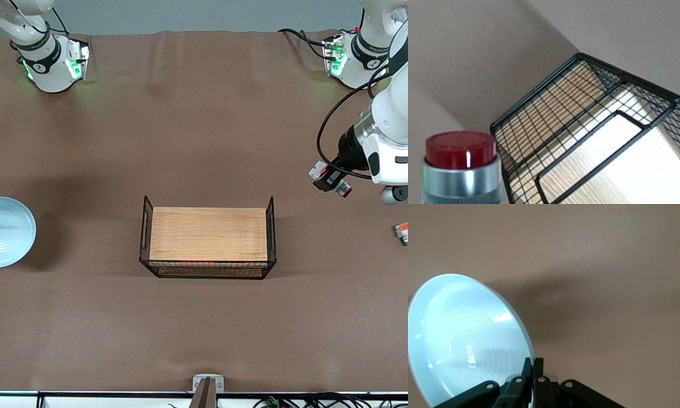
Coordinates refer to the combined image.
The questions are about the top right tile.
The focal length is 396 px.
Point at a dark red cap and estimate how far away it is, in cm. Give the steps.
Location: (459, 150)
Endpoints: (425, 150), (496, 150)
Span in pixels = 496 − 425 = 71 px
Real span ≈ 2.4 cm
Distance from the camera = focal length × real span / span in pixels = 396 × 2.4 / 71 = 13.4 cm
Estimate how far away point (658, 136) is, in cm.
38.7
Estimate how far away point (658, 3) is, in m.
0.504
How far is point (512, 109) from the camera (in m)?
0.528
